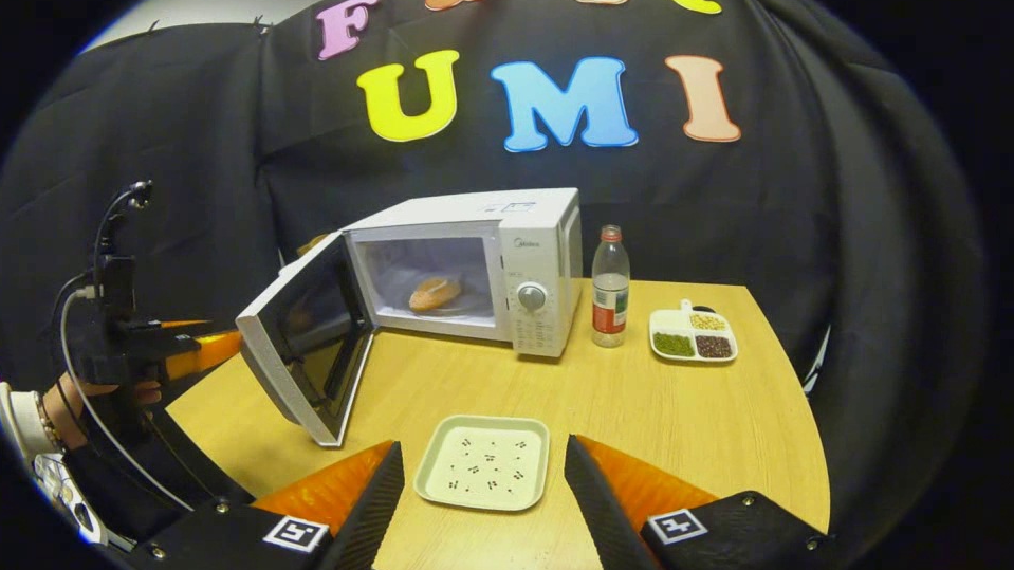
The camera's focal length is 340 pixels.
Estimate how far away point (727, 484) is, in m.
0.250
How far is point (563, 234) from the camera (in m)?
0.461
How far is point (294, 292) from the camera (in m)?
0.403
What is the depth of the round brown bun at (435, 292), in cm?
69.3
